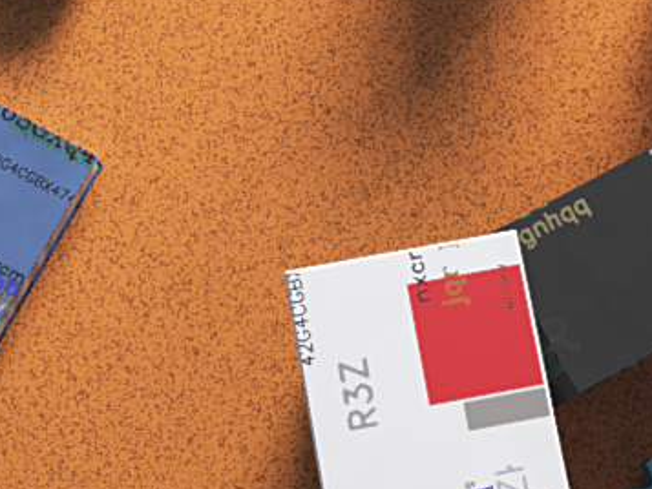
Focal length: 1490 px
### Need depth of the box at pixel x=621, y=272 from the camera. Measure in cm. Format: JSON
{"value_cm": 48.5}

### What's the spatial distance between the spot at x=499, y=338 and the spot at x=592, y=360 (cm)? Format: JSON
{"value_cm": 10.5}

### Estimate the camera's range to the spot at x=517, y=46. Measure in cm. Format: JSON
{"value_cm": 62.6}

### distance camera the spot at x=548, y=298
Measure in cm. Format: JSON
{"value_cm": 48.4}

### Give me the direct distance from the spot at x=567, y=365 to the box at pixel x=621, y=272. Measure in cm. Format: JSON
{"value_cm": 3.6}

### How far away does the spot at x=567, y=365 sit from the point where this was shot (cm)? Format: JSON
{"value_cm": 48.0}

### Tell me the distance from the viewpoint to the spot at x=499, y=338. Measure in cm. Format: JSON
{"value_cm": 38.5}

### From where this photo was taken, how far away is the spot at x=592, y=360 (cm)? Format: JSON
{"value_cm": 48.0}

